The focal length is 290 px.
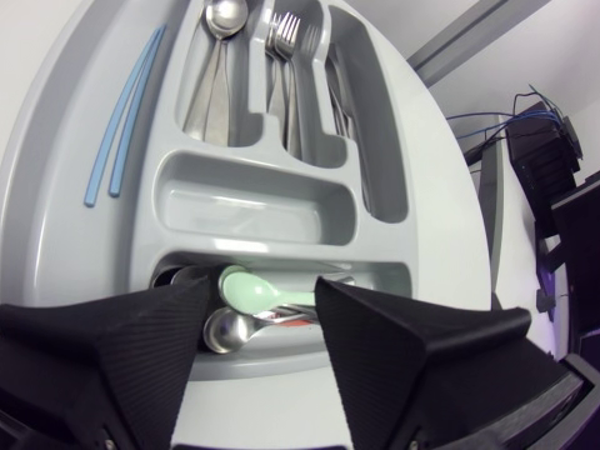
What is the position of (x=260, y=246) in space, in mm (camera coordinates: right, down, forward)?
(-21, 12, 149)

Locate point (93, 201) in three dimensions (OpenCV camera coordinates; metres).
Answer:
(-0.123, -0.013, 0.137)

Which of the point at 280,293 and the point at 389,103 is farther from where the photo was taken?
the point at 389,103

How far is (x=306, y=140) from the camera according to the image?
233 millimetres

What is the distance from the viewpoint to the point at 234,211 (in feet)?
0.581

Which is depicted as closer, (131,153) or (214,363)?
(214,363)

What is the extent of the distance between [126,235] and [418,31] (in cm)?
81.7

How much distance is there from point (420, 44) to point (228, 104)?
727 mm

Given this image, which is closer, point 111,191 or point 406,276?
point 111,191

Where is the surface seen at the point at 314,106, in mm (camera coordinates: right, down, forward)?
(14, -102, 233)

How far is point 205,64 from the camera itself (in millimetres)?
204

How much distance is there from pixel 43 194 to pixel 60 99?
64mm

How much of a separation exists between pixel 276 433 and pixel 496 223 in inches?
22.53

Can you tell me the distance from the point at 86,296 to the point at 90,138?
104mm

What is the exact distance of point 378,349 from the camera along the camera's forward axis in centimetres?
6.9

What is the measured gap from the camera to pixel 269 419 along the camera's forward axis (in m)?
0.163

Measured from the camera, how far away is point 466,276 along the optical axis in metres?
0.340

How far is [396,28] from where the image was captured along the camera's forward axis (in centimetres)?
59.1

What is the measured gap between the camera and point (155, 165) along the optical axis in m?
0.125

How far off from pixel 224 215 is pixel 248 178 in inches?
1.13

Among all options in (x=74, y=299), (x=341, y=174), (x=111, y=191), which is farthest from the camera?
(x=341, y=174)

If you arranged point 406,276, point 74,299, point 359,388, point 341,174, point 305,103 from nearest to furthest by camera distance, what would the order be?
1. point 359,388
2. point 74,299
3. point 341,174
4. point 406,276
5. point 305,103

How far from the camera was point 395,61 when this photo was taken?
1.347 ft
